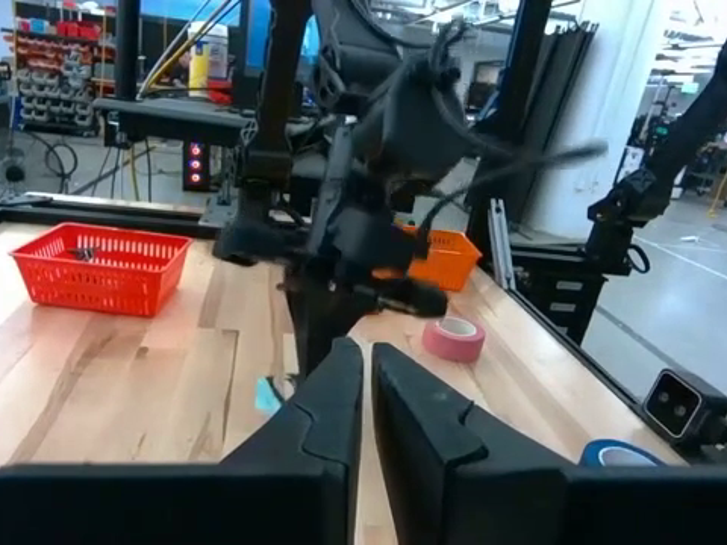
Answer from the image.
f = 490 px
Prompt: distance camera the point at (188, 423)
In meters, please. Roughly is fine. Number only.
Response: 0.37

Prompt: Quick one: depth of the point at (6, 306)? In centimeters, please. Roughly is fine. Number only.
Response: 48

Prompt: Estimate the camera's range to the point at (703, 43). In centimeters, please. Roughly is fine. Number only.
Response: 348

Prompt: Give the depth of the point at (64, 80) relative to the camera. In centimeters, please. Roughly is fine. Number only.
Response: 289

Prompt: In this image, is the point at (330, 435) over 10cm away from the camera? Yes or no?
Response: No

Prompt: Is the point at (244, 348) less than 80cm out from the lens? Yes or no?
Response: Yes

